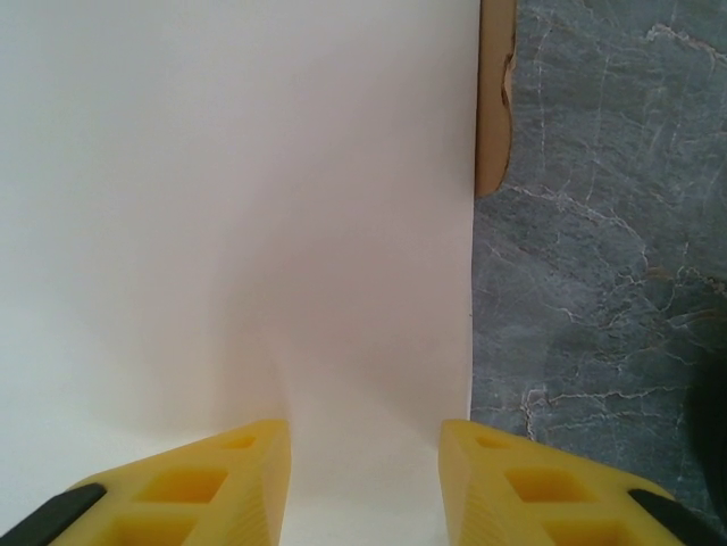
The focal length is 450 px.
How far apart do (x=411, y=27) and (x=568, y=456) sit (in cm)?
11.6

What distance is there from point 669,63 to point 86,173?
0.560 ft

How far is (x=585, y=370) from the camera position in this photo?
140mm

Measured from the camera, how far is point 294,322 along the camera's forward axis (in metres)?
0.127

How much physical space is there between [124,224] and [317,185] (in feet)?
0.178

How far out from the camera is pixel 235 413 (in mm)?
121

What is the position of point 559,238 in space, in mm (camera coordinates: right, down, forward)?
(62, -11, 136)

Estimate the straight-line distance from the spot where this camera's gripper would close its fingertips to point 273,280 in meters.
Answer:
0.053

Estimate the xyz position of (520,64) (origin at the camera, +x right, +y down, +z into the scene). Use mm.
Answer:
(48, -62, 131)

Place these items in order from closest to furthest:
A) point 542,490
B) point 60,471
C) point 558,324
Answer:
point 542,490, point 60,471, point 558,324

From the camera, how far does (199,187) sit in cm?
12.5

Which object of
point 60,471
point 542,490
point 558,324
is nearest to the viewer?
point 542,490

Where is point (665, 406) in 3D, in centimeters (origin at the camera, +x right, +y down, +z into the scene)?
(9.8, 4.2, 14.1)

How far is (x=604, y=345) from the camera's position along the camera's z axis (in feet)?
0.457

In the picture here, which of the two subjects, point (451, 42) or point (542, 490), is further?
point (451, 42)

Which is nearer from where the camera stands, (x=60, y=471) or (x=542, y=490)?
(x=542, y=490)

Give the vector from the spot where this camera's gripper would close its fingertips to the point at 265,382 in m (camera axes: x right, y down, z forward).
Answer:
(-0.027, -0.005, 0.030)

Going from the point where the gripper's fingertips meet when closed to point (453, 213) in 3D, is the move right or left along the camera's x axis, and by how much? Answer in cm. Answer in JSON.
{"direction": "right", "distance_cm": 2.7}

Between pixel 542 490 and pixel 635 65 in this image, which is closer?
pixel 542 490

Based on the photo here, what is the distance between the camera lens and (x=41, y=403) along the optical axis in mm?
118

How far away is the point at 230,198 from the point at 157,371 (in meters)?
0.051

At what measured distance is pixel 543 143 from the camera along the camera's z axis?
0.133m

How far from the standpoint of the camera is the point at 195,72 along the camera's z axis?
0.411ft

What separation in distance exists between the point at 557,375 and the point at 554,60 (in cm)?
9.6

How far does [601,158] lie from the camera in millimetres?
134

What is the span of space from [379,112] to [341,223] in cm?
3.4

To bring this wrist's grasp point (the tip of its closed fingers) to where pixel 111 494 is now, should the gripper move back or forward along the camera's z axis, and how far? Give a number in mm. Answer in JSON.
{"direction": "back", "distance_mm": 31}
